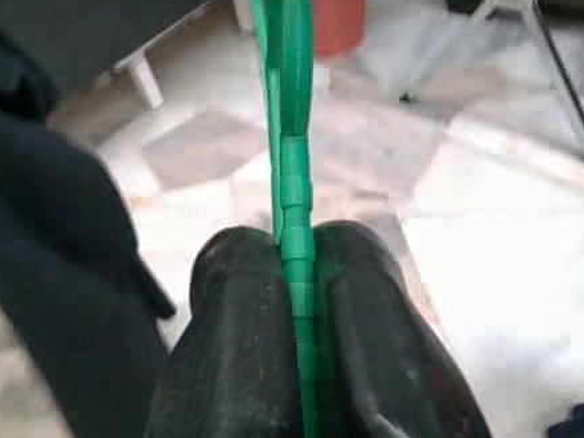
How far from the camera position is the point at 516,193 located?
3.388ft

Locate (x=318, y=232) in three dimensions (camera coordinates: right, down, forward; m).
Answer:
(0.004, 0.002, 0.091)

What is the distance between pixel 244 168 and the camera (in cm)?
118.9

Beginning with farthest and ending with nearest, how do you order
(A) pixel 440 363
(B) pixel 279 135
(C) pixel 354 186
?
(C) pixel 354 186 > (B) pixel 279 135 > (A) pixel 440 363

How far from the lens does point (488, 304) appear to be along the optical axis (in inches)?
35.31

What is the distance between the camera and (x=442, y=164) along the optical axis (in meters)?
1.107

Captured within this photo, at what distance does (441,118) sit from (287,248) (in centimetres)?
117.9

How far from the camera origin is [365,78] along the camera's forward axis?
1334 mm

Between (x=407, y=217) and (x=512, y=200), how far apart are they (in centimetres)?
19.1

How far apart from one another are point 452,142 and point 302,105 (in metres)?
1.111

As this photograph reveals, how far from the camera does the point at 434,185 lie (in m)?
1.074

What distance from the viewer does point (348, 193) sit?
43.08 inches

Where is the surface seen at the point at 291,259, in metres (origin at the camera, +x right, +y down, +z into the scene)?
(0.000, 0.006, 0.084)

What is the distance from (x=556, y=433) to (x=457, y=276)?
11.28 inches

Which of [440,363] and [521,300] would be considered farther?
[521,300]

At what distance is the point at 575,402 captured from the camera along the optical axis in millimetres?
786

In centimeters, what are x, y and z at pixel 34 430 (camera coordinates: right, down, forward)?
(-42.3, 34.7, 85.7)

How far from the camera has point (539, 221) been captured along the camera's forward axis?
3.230 feet

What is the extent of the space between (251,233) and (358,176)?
1046 mm

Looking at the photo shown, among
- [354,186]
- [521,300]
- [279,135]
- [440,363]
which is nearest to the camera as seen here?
[440,363]

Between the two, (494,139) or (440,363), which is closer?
(440,363)

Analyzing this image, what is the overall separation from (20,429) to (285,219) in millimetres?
959

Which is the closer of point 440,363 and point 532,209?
point 440,363
